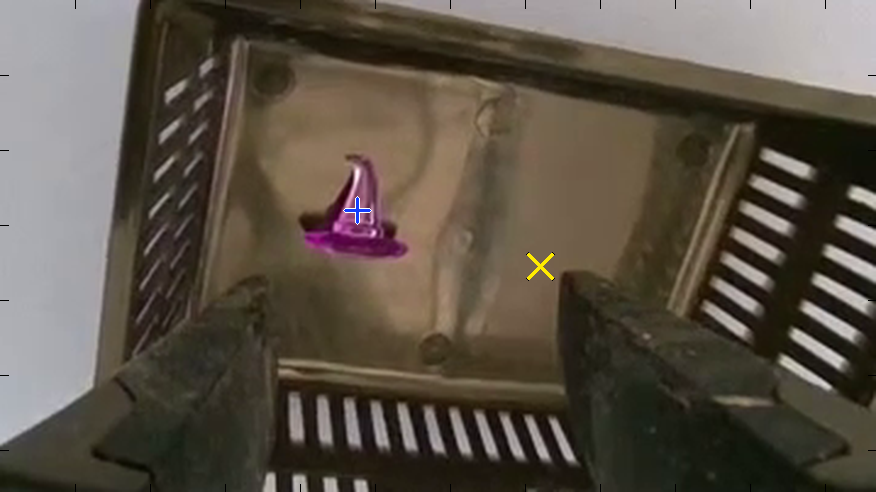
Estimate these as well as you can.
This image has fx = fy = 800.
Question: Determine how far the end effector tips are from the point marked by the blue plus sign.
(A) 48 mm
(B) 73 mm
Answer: B

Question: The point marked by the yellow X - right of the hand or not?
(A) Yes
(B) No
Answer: A

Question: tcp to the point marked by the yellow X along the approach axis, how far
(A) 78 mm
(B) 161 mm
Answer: A

